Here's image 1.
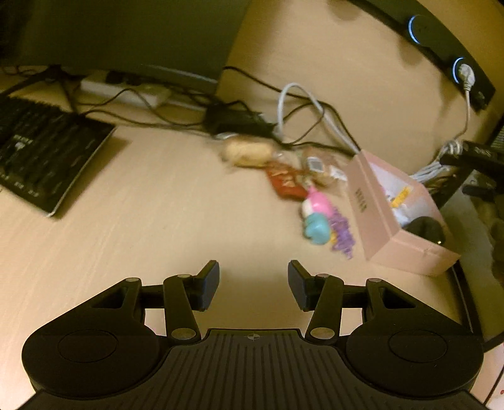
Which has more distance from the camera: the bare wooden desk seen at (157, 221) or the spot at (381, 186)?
the spot at (381, 186)
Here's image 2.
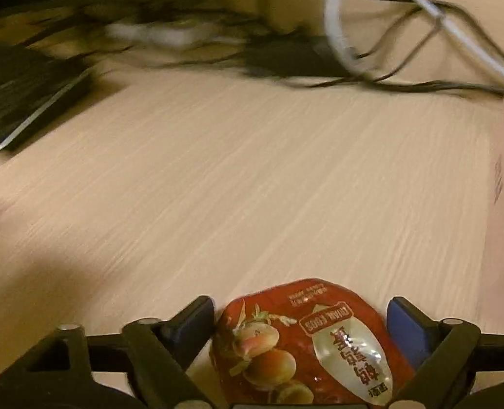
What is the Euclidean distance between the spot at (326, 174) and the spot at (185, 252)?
approximately 9.5 centimetres
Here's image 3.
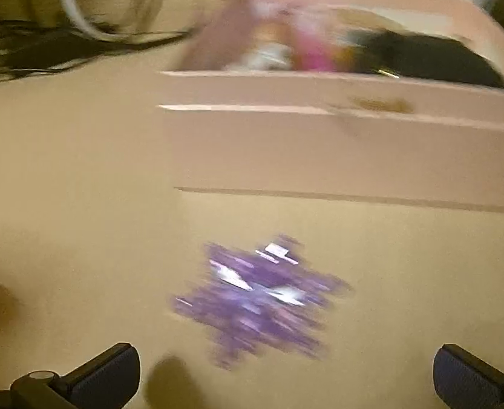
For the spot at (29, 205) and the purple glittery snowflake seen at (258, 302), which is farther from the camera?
the spot at (29, 205)
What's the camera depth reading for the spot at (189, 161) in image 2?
approximately 22.9 centimetres
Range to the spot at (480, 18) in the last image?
approximately 29.5 centimetres
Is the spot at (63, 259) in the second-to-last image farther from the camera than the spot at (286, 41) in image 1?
no
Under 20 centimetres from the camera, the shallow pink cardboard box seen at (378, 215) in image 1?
no
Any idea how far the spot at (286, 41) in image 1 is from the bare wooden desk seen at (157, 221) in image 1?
approximately 30.6 centimetres
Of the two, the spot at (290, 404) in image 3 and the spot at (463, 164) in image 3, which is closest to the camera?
the spot at (290, 404) in image 3
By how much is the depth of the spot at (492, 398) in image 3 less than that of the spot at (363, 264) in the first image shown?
17.5 centimetres
